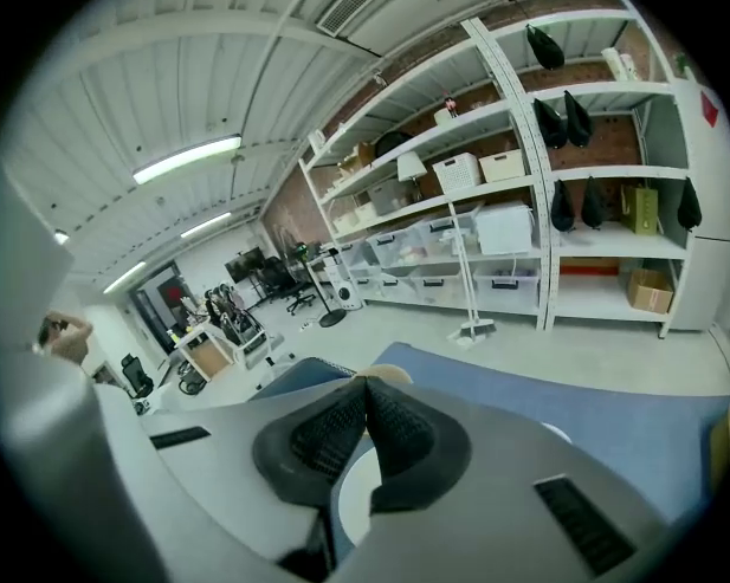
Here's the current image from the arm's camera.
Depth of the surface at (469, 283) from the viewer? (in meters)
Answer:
1.019 meters
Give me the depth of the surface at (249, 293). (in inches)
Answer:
195.1 inches
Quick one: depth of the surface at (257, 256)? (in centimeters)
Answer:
506.3 centimeters
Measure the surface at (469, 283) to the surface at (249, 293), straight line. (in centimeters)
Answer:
577.8 centimeters
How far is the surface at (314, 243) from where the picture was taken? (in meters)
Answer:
3.266 meters
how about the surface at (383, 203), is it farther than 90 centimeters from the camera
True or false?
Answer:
True
